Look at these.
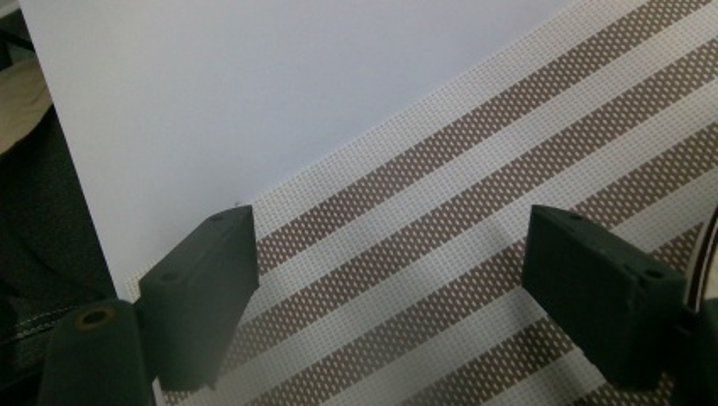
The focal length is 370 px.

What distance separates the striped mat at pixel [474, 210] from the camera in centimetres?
12.1
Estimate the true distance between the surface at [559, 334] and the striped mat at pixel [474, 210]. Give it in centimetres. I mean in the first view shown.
4.4
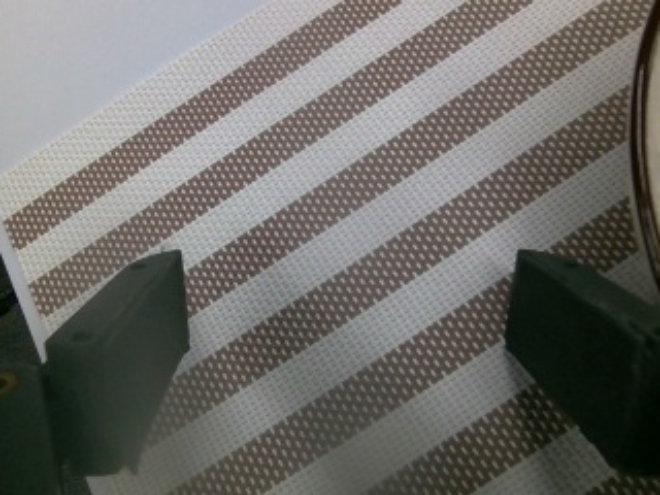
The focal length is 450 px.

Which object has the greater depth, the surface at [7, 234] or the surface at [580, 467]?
surface at [7, 234]
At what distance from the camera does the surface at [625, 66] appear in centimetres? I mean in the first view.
12.4
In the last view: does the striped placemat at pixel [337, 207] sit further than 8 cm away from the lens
Yes.
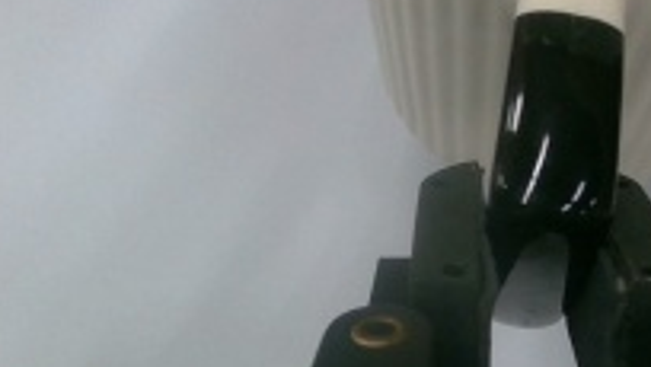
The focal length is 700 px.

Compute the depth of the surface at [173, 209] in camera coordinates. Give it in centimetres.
22.5
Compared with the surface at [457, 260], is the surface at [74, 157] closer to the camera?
No.
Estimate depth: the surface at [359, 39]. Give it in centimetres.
22.7
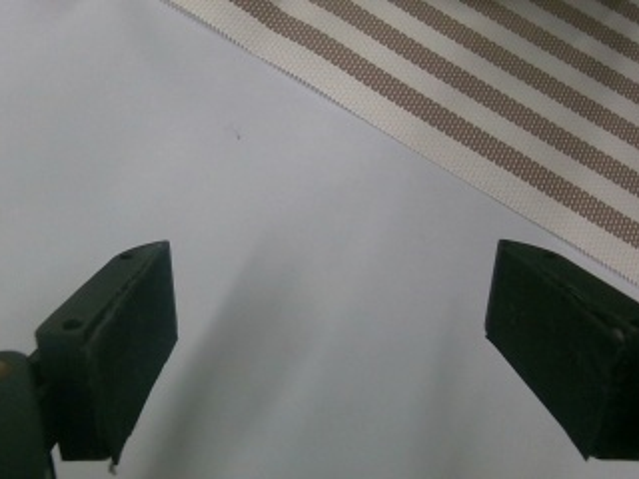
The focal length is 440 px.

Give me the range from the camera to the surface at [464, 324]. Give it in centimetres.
15.8
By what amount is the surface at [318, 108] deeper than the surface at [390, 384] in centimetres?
2.5
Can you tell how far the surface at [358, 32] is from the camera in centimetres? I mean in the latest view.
18.6
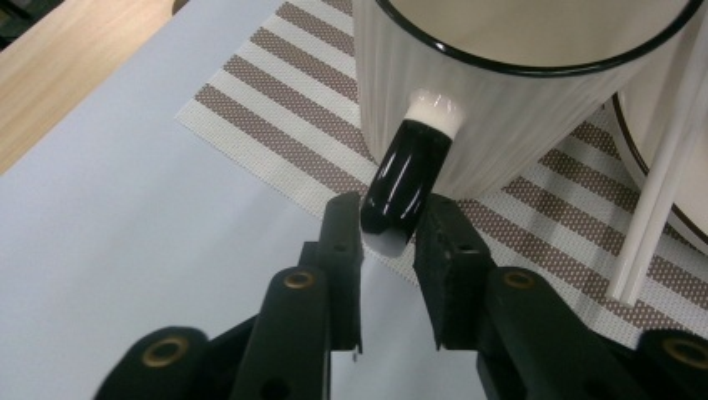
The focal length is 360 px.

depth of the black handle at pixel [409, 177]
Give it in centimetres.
8.4
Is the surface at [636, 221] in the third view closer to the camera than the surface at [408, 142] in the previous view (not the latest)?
Yes.
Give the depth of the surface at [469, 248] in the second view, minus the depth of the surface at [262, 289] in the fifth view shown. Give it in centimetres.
-4.7
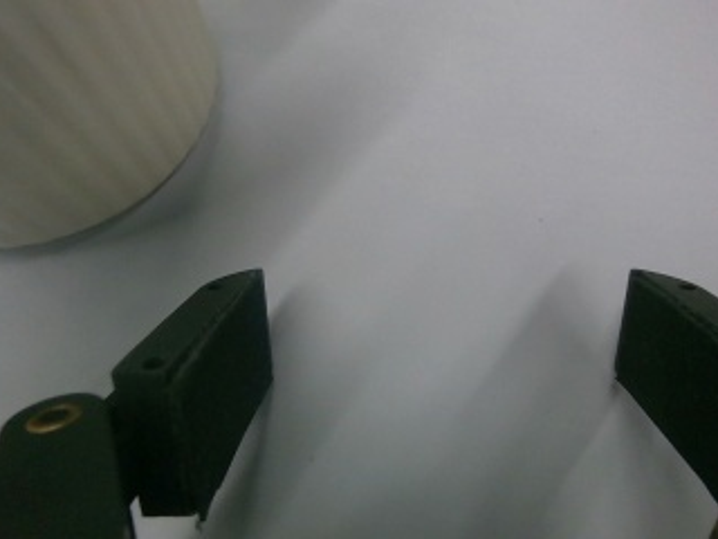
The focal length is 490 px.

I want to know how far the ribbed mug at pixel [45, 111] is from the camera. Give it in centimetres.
8.5
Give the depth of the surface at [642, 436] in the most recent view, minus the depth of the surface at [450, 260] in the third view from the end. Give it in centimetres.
-6.5
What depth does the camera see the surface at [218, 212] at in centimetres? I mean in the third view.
22.0
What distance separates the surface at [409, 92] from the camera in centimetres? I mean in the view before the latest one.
9.8
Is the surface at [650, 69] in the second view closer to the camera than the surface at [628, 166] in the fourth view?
Yes.
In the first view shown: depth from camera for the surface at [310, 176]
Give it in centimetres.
13.3
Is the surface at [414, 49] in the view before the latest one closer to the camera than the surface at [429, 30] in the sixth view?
Yes.
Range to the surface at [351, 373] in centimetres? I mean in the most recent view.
10.7
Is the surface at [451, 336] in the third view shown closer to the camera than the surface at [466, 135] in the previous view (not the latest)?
Yes.
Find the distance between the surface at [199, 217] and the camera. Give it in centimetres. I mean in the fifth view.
17.0
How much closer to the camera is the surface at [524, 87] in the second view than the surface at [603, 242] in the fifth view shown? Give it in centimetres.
4.0
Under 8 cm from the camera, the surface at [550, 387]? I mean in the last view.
No.
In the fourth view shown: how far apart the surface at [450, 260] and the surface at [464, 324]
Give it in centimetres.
2.4
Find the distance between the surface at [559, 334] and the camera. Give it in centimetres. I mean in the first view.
10.9
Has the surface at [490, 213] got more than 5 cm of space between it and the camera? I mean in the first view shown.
Yes.
